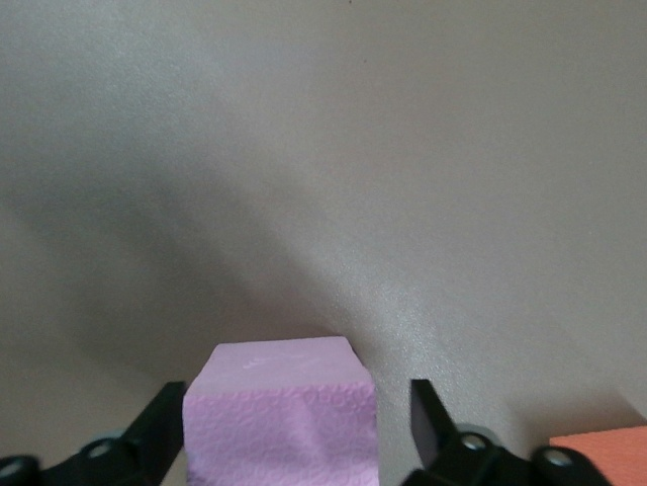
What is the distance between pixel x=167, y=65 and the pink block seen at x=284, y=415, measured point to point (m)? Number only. 0.158
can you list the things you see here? purple block, orange object, black gripper fingers, greyish surface
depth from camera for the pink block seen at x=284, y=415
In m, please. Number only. 0.116
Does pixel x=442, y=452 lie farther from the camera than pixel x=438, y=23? No.
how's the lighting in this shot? dim, with soft shadows and a faint sheen
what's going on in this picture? a light purple block sits between the two black fingers of a gripper on a plain greyish surface, with part of an orange object at the lower right.
